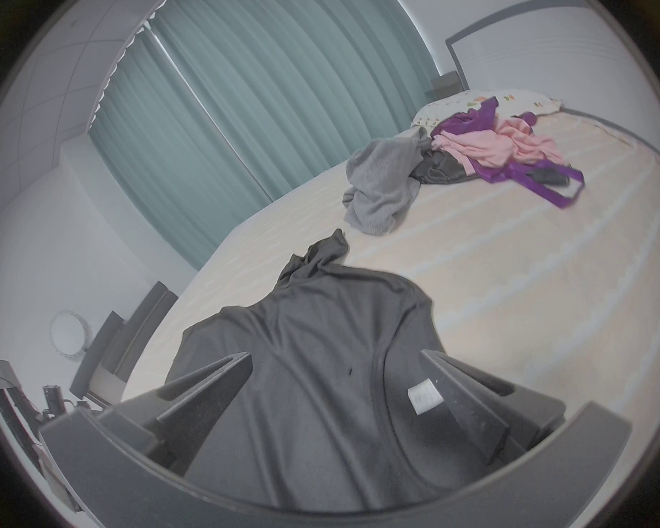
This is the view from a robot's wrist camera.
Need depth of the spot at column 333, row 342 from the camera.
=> 201mm
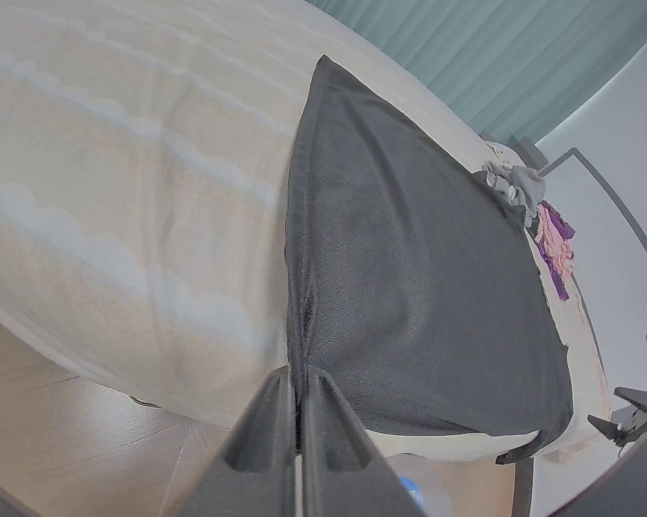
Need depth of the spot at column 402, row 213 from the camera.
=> 225mm
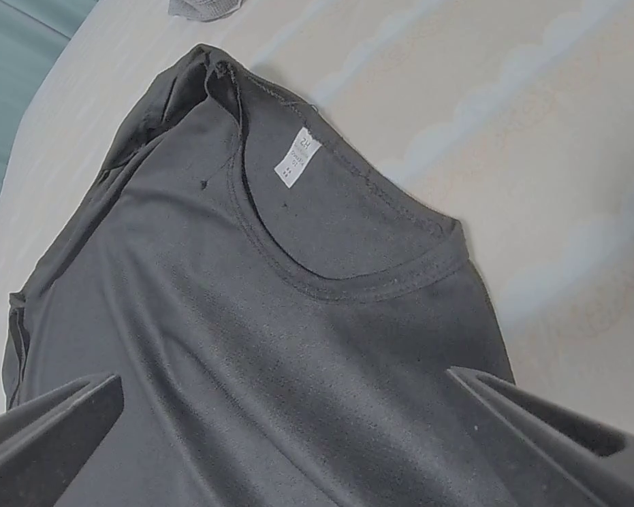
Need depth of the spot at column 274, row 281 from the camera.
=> 185mm
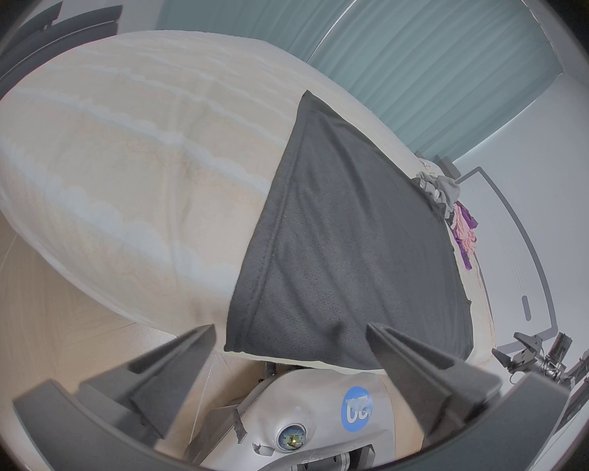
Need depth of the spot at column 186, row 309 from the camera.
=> 85mm
